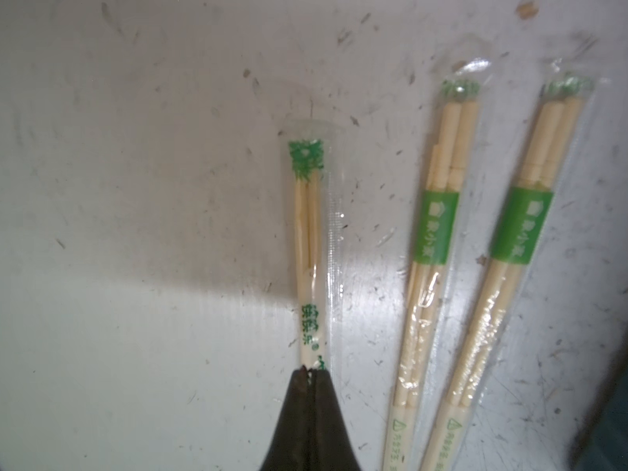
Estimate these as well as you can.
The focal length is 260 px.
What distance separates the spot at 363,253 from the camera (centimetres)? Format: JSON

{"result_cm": 11.1}

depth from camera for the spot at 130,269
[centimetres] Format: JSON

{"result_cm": 11.5}

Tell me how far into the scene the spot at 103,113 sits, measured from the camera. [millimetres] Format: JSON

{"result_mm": 96}

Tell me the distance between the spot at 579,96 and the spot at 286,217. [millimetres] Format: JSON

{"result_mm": 110}

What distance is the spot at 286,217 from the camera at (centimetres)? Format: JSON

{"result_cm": 10.6}

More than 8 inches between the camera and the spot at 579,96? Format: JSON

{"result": false}

